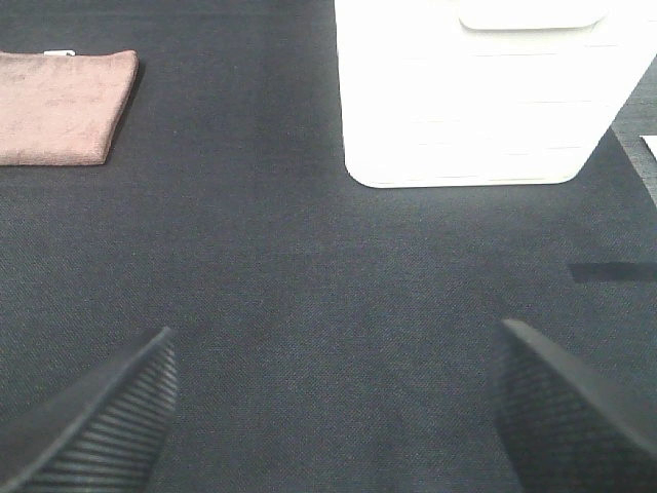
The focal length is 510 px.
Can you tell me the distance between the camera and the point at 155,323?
393mm

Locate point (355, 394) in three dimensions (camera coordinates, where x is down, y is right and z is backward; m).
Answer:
(0.115, 0.019, -0.358)

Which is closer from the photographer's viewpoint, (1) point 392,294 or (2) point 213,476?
(2) point 213,476

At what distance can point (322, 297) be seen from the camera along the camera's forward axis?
1.330ft

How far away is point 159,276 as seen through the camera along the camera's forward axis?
1.373ft

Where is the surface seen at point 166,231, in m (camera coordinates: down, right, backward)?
(0.002, -0.141, -0.447)

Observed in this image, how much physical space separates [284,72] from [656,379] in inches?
18.02

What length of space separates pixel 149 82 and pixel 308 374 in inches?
15.26

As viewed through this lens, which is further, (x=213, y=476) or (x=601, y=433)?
(x=213, y=476)

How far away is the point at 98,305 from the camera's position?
1.322 ft

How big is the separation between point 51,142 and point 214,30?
24.9 centimetres

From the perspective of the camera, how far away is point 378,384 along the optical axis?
1.188 ft

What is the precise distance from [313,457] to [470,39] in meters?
0.287

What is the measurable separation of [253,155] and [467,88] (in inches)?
8.78

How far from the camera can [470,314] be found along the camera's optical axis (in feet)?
1.297

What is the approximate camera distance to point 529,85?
36.7 centimetres

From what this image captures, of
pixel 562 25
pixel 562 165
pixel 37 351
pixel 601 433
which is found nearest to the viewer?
pixel 601 433

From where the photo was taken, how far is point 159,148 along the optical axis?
51.2 centimetres

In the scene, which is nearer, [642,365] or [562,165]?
[642,365]

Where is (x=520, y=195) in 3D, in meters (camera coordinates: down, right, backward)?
(-0.030, 0.175, -0.469)

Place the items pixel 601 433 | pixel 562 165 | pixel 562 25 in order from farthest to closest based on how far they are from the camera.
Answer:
pixel 562 165, pixel 562 25, pixel 601 433

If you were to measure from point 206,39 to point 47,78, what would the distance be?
0.601ft

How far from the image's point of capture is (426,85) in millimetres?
366
